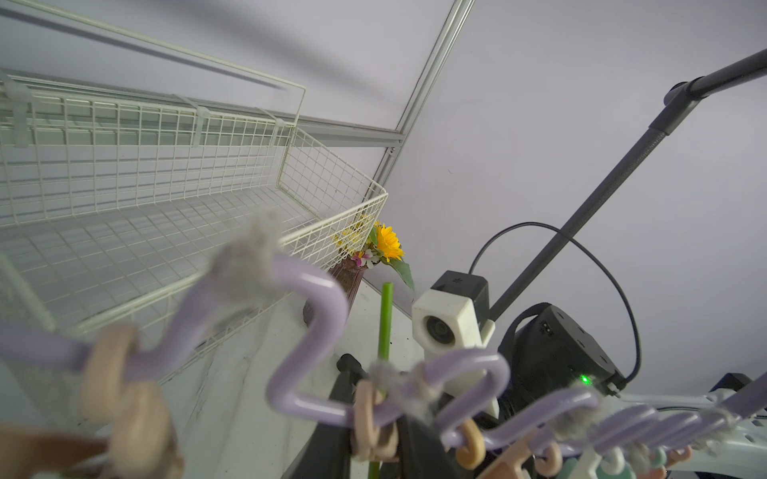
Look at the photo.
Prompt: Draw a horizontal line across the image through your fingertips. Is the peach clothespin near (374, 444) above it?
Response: no

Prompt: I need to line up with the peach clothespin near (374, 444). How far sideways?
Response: left: 0.001m

